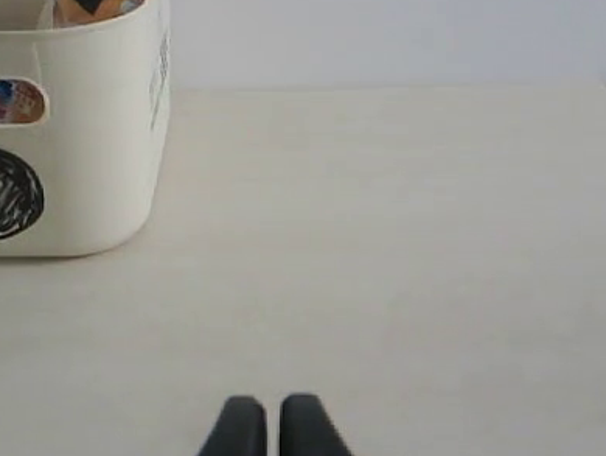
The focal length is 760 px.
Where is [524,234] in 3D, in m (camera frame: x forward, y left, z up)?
(0.495, -0.141, -0.004)

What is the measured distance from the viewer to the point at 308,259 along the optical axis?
46.4 cm

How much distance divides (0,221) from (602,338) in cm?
33.6

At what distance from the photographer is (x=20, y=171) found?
16.26 inches

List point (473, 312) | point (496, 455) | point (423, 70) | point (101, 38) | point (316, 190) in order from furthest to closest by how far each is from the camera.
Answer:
1. point (423, 70)
2. point (316, 190)
3. point (473, 312)
4. point (101, 38)
5. point (496, 455)

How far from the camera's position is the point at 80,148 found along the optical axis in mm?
412

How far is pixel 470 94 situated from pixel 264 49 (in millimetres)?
186

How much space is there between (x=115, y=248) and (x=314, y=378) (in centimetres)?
16.3

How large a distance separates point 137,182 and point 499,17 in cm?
37.6

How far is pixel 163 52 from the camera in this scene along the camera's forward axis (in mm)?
543

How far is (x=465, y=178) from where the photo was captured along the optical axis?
1.828ft

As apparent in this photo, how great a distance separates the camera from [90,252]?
45.8cm

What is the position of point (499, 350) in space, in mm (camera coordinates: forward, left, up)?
(399, -102, -64)

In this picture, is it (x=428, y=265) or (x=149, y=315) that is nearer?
(x=149, y=315)

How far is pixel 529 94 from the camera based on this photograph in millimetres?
692

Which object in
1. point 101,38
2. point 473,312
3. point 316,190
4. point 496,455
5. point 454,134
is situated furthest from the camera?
point 454,134

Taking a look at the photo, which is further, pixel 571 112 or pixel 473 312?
pixel 571 112

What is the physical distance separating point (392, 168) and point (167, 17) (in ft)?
0.641

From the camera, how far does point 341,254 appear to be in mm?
469

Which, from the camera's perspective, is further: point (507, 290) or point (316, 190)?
point (316, 190)

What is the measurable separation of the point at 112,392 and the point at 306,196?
213mm

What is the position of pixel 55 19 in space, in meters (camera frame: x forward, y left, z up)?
(0.428, 0.138, 0.116)

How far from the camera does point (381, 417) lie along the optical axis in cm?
35.7
